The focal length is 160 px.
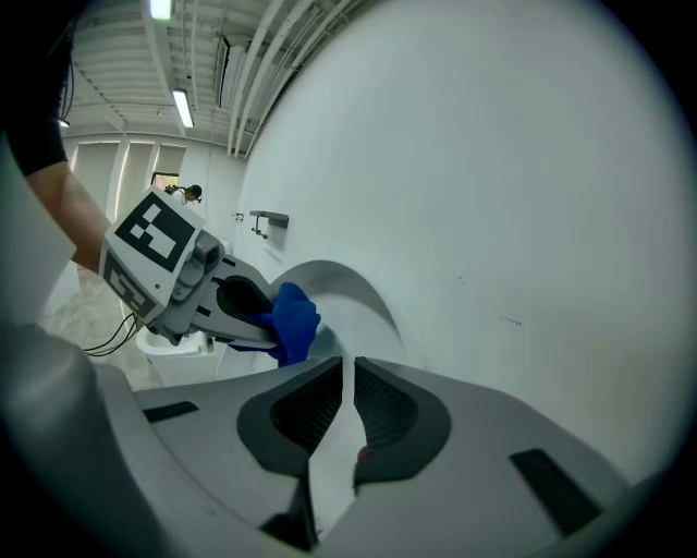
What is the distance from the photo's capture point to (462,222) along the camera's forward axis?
162 mm

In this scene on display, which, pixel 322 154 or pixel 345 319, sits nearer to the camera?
pixel 345 319

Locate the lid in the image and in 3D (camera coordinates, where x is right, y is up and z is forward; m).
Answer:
(349,289), at (0.002, -0.016, 0.212)

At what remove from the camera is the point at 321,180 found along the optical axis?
40.4 cm

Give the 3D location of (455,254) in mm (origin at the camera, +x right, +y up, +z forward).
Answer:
(123, 25, 168)

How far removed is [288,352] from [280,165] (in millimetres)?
963

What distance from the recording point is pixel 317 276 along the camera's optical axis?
0.782 ft

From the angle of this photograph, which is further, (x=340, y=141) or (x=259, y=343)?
(x=340, y=141)

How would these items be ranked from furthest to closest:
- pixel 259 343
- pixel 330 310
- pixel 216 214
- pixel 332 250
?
pixel 216 214
pixel 332 250
pixel 330 310
pixel 259 343

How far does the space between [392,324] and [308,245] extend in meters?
0.33

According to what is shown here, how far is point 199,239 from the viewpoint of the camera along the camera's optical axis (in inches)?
4.68

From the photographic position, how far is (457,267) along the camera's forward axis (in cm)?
16.5

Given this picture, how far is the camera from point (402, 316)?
21.4cm

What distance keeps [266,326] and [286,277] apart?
0.10 metres

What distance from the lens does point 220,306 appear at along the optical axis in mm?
136

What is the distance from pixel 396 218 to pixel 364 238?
0.221ft

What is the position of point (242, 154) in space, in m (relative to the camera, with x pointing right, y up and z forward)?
(-2.379, 2.773, 2.839)

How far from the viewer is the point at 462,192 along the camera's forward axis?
161mm
